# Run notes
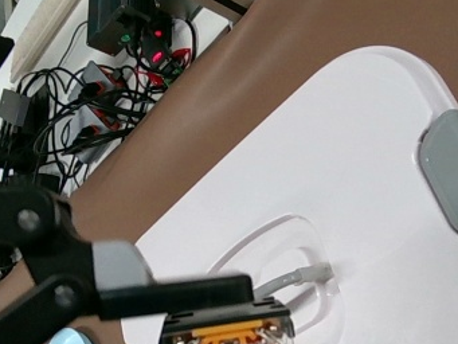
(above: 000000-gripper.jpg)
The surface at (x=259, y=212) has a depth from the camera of 34.9cm.
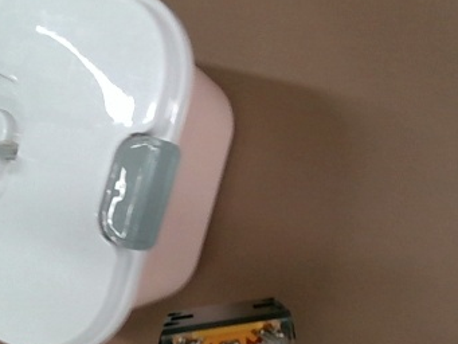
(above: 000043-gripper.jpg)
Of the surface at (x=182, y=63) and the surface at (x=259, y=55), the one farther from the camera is the surface at (x=259, y=55).
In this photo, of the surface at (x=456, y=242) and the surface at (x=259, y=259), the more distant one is the surface at (x=259, y=259).
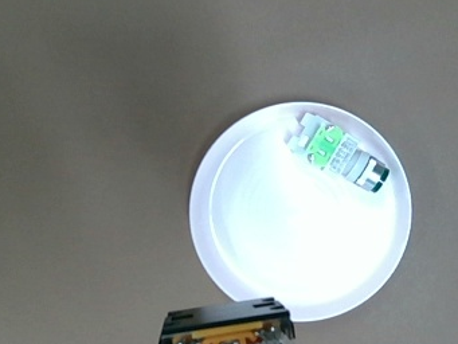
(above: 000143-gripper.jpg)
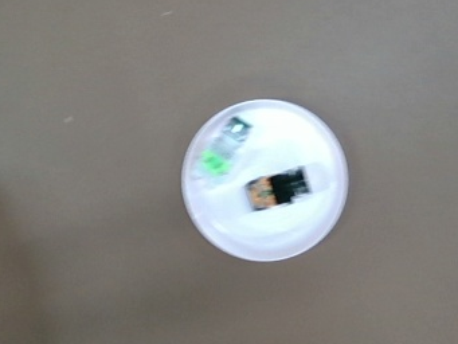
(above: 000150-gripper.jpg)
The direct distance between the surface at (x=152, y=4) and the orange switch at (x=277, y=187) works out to 25.0cm.
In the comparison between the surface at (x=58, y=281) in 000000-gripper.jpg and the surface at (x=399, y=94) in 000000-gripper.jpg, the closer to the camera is the surface at (x=58, y=281) in 000000-gripper.jpg.
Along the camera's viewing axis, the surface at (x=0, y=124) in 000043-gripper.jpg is 35.4cm out.
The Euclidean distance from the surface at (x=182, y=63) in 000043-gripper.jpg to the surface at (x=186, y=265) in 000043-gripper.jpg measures 17.3cm.
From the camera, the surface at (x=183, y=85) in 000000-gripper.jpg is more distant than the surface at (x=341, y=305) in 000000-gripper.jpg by 42.8cm.
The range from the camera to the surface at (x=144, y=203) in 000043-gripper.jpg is 29.9cm.
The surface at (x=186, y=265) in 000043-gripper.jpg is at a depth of 41.4cm.
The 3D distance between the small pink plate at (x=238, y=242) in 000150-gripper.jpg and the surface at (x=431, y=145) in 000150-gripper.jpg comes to 25.0cm.
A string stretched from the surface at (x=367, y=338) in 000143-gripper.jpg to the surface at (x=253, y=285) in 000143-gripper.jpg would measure 11.3cm.
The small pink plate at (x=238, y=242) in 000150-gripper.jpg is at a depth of 61.0cm.
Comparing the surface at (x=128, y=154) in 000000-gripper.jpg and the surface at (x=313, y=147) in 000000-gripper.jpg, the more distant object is the surface at (x=128, y=154) in 000000-gripper.jpg.
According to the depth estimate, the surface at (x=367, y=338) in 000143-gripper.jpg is 44.7cm from the camera.
